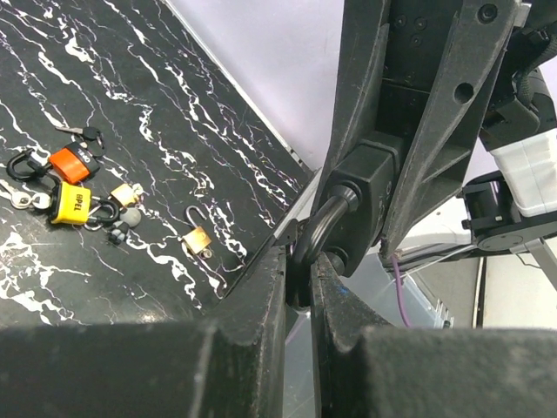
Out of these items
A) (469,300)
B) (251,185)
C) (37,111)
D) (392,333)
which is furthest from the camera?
(469,300)

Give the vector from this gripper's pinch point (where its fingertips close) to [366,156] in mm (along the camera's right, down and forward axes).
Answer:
(32, -43, 19)

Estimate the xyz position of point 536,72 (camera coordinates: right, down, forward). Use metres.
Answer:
(0.197, -0.104, 0.272)

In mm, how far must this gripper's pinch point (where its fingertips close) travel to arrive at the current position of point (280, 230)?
572

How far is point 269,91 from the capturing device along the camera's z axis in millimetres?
817

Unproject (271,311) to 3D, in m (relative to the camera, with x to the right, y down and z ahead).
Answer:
(-0.001, 0.023, 0.086)

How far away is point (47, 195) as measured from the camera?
464mm

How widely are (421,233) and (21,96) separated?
0.559m

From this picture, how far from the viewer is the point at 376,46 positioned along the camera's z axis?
17.8 centimetres

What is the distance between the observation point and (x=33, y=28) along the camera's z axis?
54.8 cm

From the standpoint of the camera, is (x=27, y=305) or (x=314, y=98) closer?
(x=27, y=305)

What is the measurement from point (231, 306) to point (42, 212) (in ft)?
1.543

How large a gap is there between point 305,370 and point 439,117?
1.868 ft

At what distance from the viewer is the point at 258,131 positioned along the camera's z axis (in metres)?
0.777

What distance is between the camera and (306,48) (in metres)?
0.723

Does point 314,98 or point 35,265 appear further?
point 314,98

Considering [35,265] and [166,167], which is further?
[166,167]

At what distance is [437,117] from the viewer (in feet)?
0.537

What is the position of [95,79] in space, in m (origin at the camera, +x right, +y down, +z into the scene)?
(-0.273, -0.194, 0.582)

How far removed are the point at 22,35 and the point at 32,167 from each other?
0.212 metres

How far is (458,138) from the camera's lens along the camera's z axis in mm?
189

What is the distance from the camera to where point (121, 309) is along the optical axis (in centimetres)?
48.8

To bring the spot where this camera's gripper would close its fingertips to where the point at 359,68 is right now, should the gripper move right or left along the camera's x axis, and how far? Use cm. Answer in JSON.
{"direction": "right", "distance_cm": 3.1}

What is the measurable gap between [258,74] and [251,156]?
19.5 centimetres

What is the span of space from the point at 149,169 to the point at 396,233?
1.619 feet

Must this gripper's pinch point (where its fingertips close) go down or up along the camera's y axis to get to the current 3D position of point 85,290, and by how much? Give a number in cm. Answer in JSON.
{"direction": "down", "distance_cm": 8.0}

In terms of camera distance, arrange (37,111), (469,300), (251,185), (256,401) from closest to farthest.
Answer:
(256,401)
(37,111)
(251,185)
(469,300)
